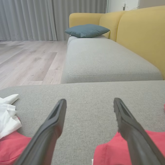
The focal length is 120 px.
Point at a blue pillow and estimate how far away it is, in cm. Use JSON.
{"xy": [86, 30], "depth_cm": 156.9}
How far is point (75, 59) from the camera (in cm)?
74.5
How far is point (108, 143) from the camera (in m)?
0.181
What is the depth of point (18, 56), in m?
2.033
